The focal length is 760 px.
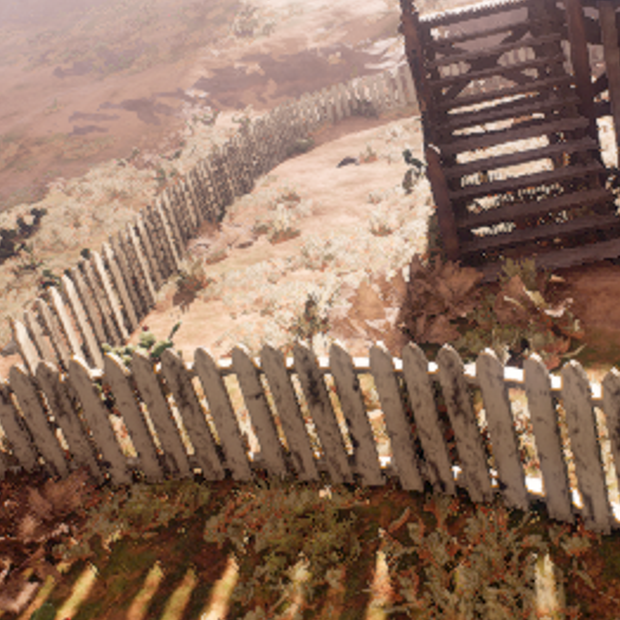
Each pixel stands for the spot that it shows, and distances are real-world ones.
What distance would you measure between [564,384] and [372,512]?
1692 millimetres

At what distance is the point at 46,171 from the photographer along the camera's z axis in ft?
74.2

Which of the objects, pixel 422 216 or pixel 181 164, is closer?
pixel 422 216

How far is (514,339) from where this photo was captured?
5.68 m

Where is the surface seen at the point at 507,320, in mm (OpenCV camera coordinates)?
(1620, 72, 5976)

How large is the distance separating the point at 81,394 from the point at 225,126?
18.5 m

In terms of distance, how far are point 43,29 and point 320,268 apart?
117 ft

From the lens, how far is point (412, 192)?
1103 centimetres

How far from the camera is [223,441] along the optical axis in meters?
5.37

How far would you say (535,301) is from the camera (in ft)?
18.8

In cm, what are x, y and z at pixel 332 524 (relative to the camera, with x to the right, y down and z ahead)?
(17, 127, 474)

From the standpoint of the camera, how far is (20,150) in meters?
24.6

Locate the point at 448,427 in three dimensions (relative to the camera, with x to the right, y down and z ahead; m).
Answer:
(0.99, 0.80, 5.28)

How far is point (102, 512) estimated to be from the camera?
5669mm

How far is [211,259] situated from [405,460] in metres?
6.19

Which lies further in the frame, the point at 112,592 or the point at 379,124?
the point at 379,124

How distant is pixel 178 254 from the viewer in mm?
10694

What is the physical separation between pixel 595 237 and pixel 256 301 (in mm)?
3745

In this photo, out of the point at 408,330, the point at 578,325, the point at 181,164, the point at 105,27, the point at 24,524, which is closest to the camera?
the point at 24,524

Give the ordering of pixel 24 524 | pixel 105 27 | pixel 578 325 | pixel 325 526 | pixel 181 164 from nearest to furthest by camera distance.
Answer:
pixel 325 526 → pixel 24 524 → pixel 578 325 → pixel 181 164 → pixel 105 27

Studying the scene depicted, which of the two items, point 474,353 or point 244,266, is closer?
point 474,353

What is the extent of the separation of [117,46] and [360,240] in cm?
2671

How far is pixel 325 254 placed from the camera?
30.0ft
